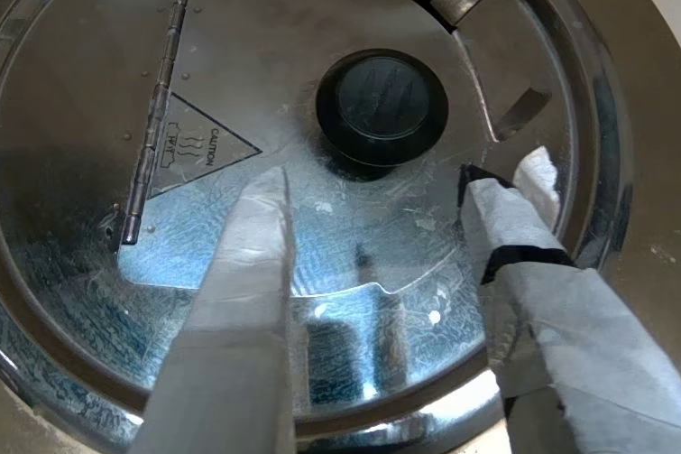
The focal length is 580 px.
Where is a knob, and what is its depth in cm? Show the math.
Pixel: (382, 105)
Opposite edges: (320, 127), (443, 86)
Apparent size = sqrt((443 - 320)^2 + (127 - 86)^2) = 130 px
True size ≈ 4.4 cm
Depth = focal length * true size / apparent size = 580 * 4.4 / 130 = 19.6 cm
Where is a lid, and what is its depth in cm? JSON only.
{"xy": [67, 110], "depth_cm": 19.8}
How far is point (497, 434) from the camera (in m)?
0.168
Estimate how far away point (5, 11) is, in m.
0.210
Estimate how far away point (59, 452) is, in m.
0.161
